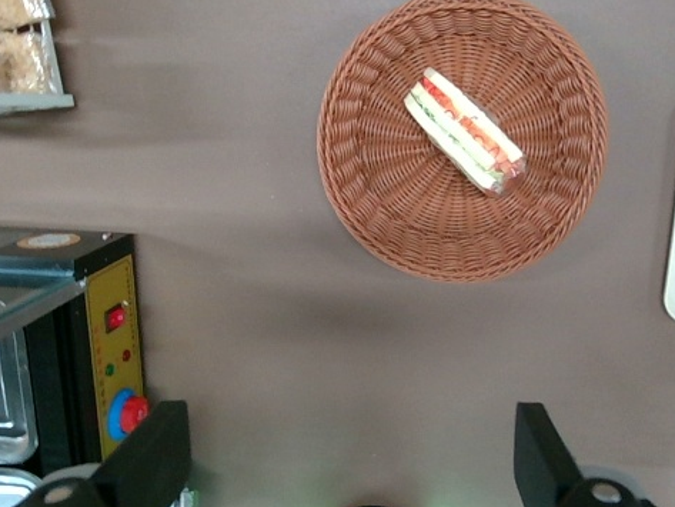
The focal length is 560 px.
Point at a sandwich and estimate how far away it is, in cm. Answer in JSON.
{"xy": [467, 132], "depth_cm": 51.3}
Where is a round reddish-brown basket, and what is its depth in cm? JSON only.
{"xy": [366, 169], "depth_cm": 61.3}
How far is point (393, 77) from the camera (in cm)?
59.0
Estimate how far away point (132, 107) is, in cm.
62.6
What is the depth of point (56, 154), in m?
0.65
